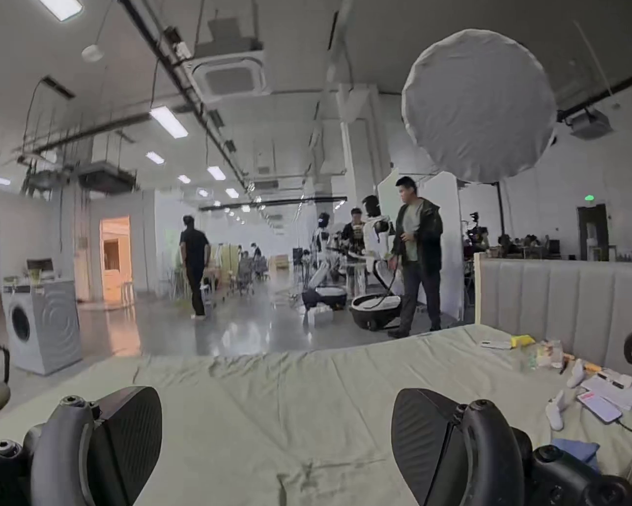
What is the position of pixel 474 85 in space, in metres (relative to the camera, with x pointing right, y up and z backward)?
(0.796, 0.803, -1.078)

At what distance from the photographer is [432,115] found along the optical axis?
1.294 m

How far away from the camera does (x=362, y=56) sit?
17.158 ft

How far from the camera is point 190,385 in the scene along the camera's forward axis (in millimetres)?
853

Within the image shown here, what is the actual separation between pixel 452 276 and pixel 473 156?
2.042m

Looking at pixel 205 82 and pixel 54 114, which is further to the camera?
pixel 54 114

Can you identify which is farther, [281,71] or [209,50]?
[281,71]

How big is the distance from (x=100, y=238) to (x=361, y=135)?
7335 mm

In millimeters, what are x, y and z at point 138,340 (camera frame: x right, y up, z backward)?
(-2269, -1135, -2998)

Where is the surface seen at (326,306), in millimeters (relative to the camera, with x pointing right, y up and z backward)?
(160, -797, -4176)

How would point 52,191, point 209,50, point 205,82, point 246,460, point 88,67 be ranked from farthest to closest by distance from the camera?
1. point 52,191
2. point 88,67
3. point 205,82
4. point 209,50
5. point 246,460

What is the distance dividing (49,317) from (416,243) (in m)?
3.584

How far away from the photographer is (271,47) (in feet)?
15.780

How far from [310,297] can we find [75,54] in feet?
21.586

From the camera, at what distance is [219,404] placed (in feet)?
2.406

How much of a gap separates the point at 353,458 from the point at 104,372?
105.8 cm

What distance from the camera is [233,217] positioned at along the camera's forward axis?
296.57 inches

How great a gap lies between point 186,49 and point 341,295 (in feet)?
18.246

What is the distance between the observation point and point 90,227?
19.793ft

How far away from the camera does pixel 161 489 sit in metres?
0.355

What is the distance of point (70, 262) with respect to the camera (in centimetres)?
534.8

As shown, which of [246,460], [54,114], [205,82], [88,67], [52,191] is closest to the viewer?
[246,460]

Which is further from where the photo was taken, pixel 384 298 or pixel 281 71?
pixel 281 71
